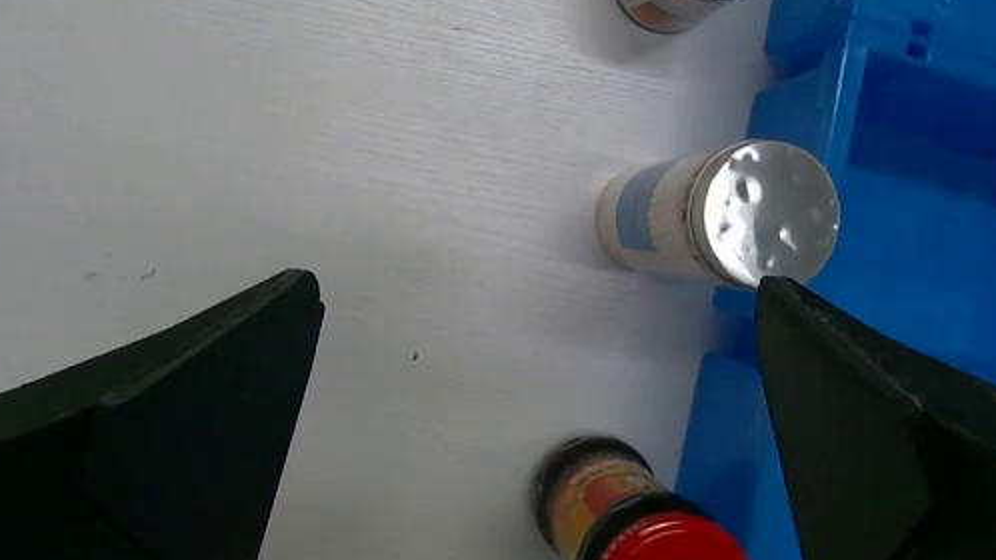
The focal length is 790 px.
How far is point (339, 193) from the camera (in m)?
0.404
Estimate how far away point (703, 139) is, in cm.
44.9
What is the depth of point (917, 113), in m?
0.427
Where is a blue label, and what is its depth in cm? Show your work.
Pixel: (637, 197)
Edge pixels: (633, 248), (648, 167)
Span in the image = sqrt((648 - 633)**2 + (248 - 167)**2) = 82 px
Physical span ~ 3.9 cm
Depth = focal length * physical span / span in the image = 790 * 3.9 / 82 = 37.6 cm
